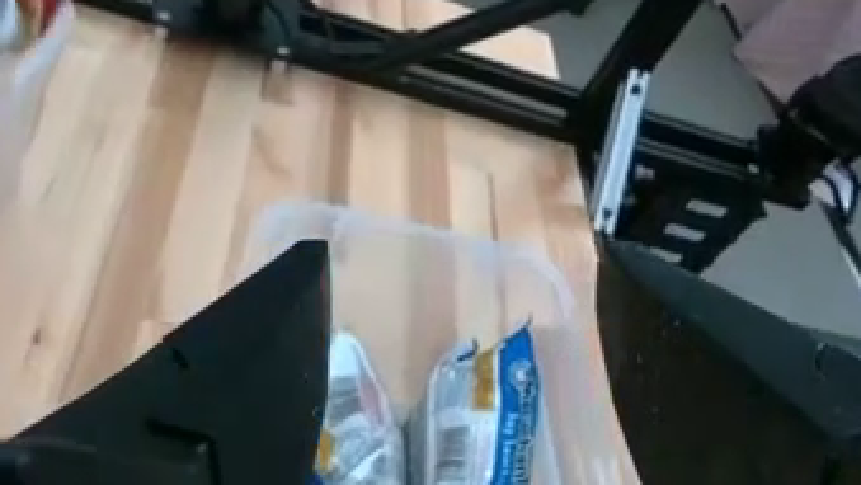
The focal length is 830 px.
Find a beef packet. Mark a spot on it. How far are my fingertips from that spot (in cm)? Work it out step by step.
Where the fingertips would meet: pixel (464, 280), depth ≈ 11.0 cm
Beef packet: pixel (473, 422), depth ≈ 45.2 cm
Forward = object depth - fingertip depth = 45.2 - 11.0 = 34.2 cm
Right of the fingertips ≈ 3.7 cm
Down from the fingertips ≈ 13.8 cm
Distance = √(forward² + right² + down²) = √(34.2² + 3.7² + 13.8²) = 37.1 cm
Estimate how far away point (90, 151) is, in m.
0.620
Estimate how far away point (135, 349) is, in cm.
52.2
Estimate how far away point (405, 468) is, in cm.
46.2
